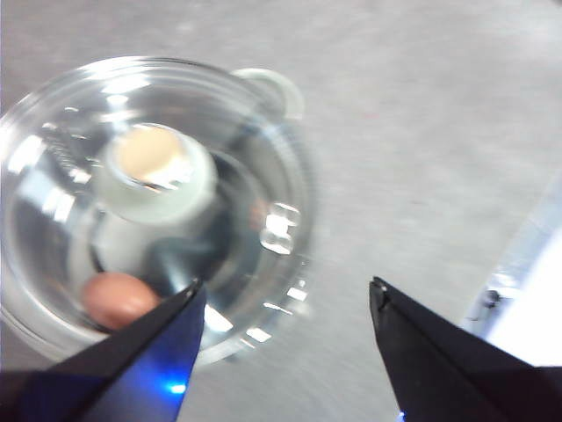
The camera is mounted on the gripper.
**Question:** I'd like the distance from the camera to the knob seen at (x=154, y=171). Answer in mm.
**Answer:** 238 millimetres

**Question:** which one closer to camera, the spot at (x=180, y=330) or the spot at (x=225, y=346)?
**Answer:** The spot at (x=180, y=330)

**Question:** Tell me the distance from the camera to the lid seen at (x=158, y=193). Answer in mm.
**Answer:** 247 millimetres

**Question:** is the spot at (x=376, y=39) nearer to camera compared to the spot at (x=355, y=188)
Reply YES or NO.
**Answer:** NO

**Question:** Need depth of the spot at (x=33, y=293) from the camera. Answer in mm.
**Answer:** 266 millimetres

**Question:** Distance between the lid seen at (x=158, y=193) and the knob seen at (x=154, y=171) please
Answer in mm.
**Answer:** 16 millimetres

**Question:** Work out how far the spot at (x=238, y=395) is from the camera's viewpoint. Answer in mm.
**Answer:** 381 millimetres

